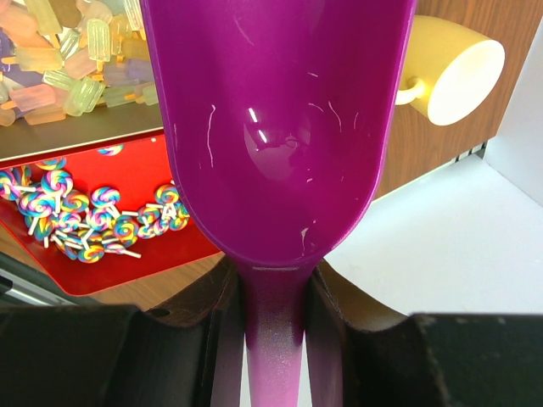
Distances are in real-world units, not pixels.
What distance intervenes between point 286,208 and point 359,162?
0.02 meters

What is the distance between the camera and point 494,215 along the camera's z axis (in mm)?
584

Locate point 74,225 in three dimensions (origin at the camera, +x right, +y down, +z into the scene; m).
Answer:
(-0.212, 0.017, 0.344)

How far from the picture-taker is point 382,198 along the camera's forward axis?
646mm

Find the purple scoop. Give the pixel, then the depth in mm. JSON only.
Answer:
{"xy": [271, 127], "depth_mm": 89}

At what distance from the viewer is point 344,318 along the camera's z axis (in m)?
0.07

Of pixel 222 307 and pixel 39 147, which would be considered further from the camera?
pixel 39 147

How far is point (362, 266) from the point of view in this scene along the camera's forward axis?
57.9 centimetres

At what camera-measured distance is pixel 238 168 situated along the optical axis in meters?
0.09

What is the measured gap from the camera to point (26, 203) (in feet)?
0.94

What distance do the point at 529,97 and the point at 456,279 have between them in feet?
0.98

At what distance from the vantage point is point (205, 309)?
7.7 centimetres

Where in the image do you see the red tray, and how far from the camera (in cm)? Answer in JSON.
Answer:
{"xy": [170, 254], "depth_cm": 39.8}

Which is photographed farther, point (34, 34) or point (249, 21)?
point (34, 34)

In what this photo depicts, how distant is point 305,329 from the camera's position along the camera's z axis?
0.373ft

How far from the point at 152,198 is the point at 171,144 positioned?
0.32 metres

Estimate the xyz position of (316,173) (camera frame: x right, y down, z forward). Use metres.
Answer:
(0.010, -0.010, 0.092)

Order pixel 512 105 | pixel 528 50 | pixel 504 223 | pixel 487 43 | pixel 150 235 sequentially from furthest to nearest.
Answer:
pixel 504 223 → pixel 512 105 → pixel 528 50 → pixel 150 235 → pixel 487 43

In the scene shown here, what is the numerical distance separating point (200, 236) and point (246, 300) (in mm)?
316
